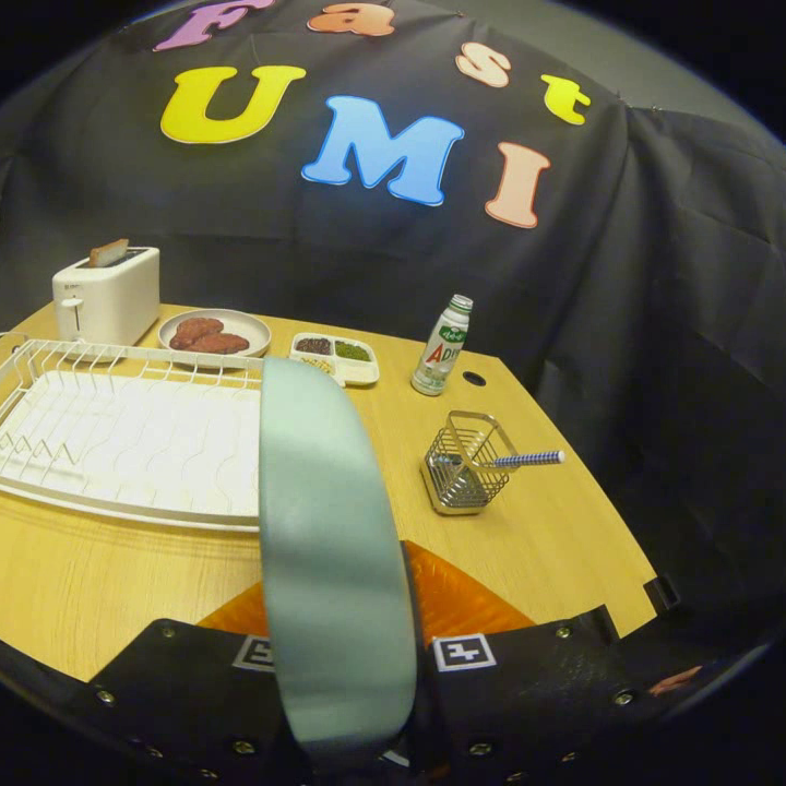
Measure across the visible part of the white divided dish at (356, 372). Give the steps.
True size: about 16.8 cm
Edges: (290, 352), (378, 367)
Size in pixels = sqrt((378 - 290)^2 + (367 - 352)^2) = 89 px
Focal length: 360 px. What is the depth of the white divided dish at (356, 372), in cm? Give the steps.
Distance from the camera = focal length * true size / size in pixels = 360 * 16.8 / 89 = 68.0 cm
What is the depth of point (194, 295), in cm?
79.4
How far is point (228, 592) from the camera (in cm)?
25.0
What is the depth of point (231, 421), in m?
0.45
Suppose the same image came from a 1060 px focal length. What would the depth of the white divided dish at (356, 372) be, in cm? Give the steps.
Distance from the camera = focal length * true size / size in pixels = 1060 * 16.8 / 89 = 200.1 cm
